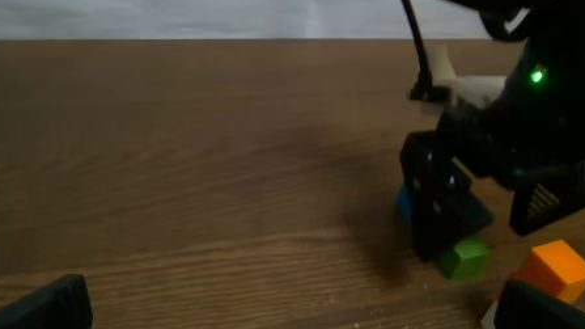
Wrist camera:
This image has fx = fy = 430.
> What's the straight-line gap from fingertip to the orange plastic cube seen at (559,268)?
Options: 8.6 inches | 15.7 inches
8.6 inches
